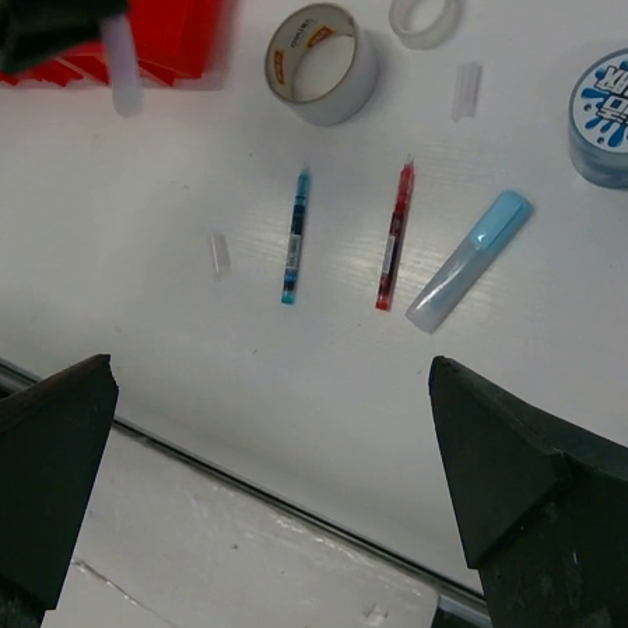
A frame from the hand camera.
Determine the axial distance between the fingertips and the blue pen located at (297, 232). about 26.5 cm
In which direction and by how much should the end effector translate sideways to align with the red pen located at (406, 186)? right: 9.4 cm
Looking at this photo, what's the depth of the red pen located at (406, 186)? about 43.0 cm
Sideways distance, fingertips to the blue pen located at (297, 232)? right: 0.8 cm
